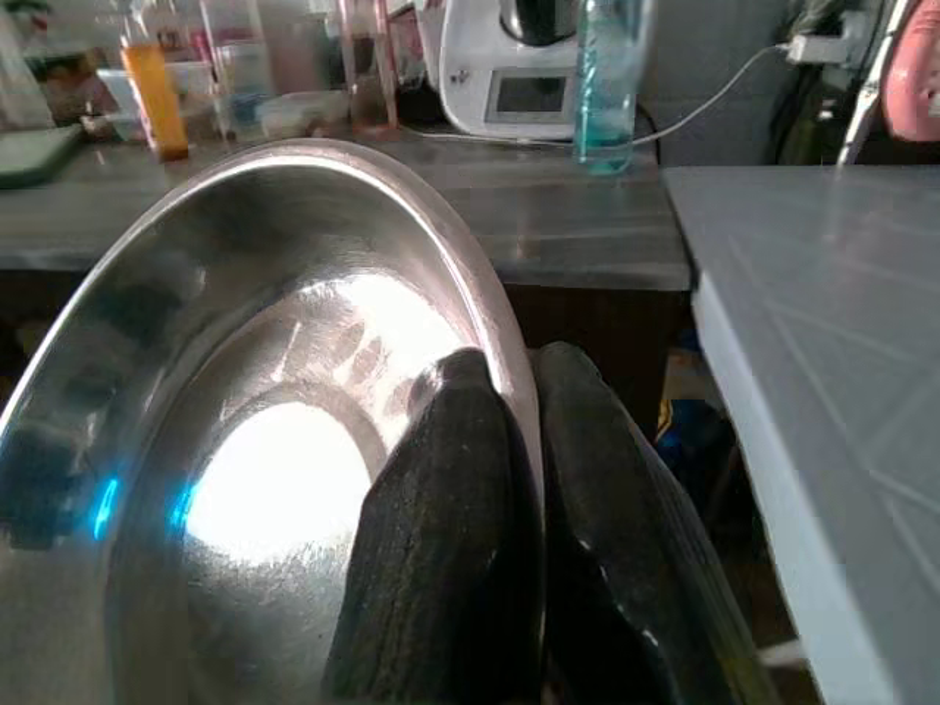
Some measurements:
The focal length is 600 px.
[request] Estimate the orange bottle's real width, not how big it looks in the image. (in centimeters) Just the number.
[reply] 5.1
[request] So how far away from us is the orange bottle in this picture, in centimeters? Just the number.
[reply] 82.5
